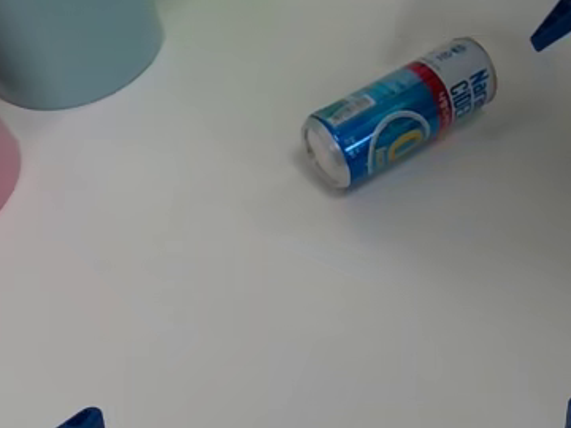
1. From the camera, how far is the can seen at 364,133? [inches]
15.4 in.
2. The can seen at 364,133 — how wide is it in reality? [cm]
5.0 cm.
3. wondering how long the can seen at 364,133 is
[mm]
138 mm.
